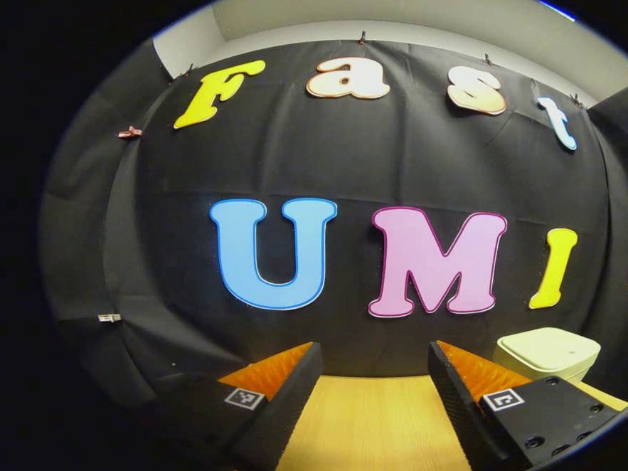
<question>Using depth, how far is the spot at (375, 92) from the spot at (475, 316)?</question>
<answer>73 cm</answer>
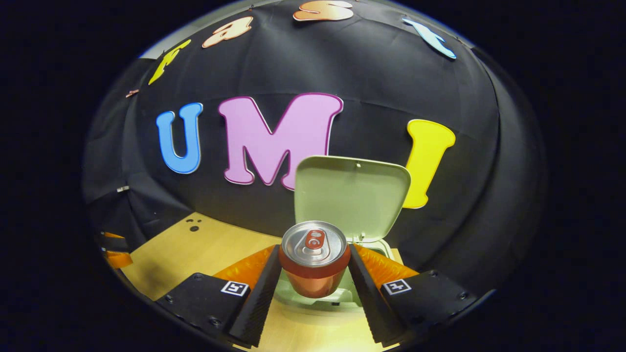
<question>Using depth, how far is the spot at (185, 201) from the spot at (421, 130)?</question>
<answer>104 cm</answer>
